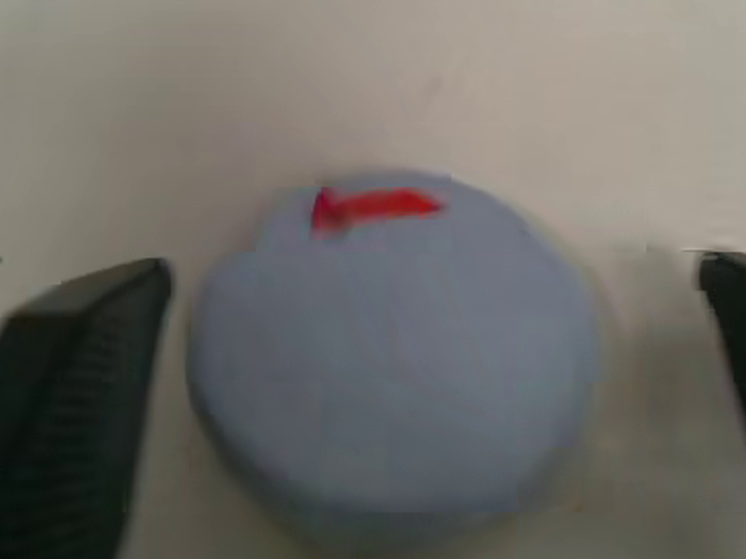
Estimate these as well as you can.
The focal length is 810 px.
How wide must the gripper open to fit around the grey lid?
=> 1.8 inches
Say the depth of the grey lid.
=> 3.6 inches
